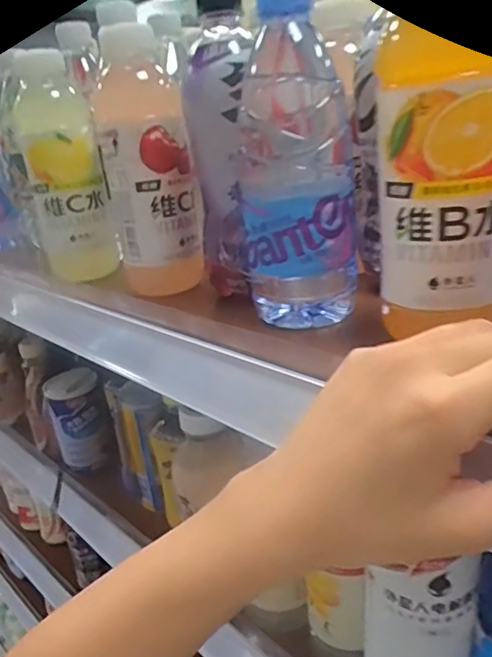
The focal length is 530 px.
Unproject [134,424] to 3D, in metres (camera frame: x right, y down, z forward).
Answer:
(-0.117, 0.101, 0.552)

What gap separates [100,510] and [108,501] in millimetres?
17

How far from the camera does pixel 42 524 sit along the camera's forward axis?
1041mm

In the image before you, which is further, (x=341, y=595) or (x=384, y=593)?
(x=341, y=595)

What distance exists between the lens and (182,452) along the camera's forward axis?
1.534 ft

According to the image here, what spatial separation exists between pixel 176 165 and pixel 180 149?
0.041 feet

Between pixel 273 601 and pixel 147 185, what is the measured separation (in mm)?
348

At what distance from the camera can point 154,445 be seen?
52.9 centimetres

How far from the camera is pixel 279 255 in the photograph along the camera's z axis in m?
0.316

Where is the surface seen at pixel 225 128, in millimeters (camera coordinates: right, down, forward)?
(-14, -132, 347)

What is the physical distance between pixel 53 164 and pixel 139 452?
0.306m

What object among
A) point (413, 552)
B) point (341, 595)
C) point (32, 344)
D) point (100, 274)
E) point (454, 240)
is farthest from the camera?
point (32, 344)

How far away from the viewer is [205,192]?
38.1 centimetres

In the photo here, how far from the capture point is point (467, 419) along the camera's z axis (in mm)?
170

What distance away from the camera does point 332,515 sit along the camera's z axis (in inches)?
7.38

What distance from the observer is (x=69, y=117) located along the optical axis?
0.468m

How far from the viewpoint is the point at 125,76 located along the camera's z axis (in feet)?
1.281

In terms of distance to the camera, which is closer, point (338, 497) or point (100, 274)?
point (338, 497)

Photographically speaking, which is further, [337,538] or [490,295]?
[490,295]

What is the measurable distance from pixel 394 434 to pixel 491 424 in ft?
0.101

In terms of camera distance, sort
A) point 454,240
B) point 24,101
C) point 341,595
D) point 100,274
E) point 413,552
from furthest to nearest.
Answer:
point 100,274 > point 24,101 > point 341,595 > point 454,240 > point 413,552

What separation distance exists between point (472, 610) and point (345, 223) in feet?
0.776

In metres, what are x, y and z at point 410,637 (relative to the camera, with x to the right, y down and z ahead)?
(0.097, 0.183, 0.312)
